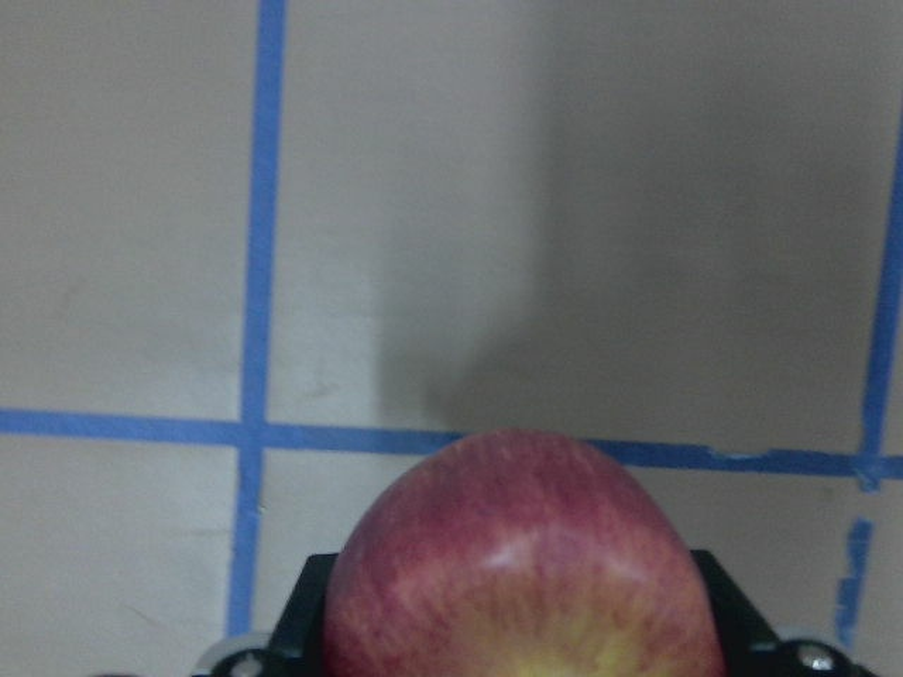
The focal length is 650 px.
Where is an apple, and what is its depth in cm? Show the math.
Location: (515, 556)
Edge pixels: (339, 553), (689, 553)
Size in pixels = 689 - 339 = 350 px
Actual size: about 7.9 cm
Distance from the camera = focal length * actual size / size in pixels = 650 * 7.9 / 350 = 14.7 cm
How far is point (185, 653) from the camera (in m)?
0.257
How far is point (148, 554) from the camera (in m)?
0.253
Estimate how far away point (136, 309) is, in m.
0.244
